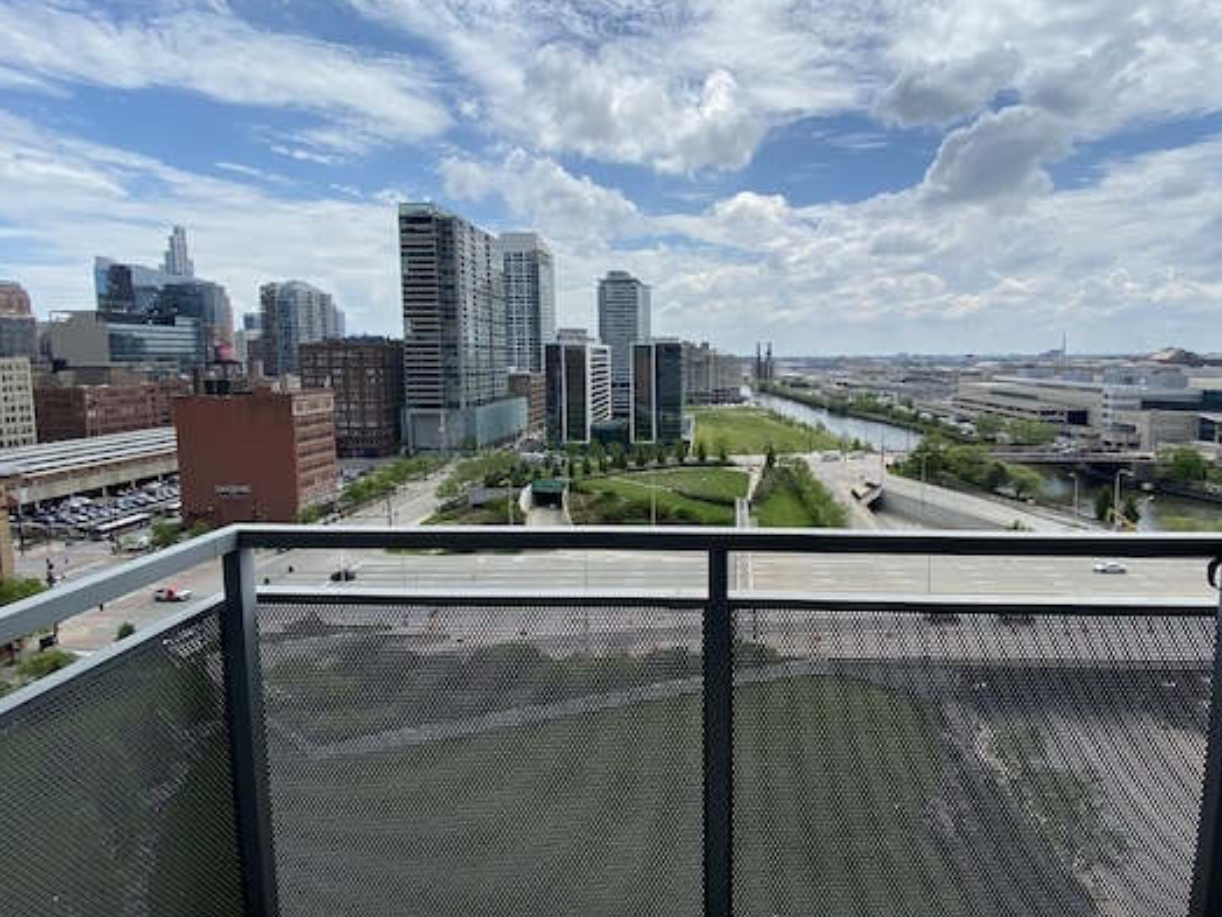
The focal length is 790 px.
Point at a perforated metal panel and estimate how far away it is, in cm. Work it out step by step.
Pixel: (968, 782)
Edge pixels: (735, 792), (1202, 773)
Apparent span = √((1202 - 735)² + (792 - 773)²) = 467 px
Physical span ≈ 119.6 cm
Depth = focal length · physical span / apparent span = 790 · 119.6 / 467 = 202.3 cm
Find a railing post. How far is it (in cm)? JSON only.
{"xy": [250, 745], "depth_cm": 207.7}
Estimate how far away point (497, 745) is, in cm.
209.4
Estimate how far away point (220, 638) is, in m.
2.050
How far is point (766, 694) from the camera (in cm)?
203.9
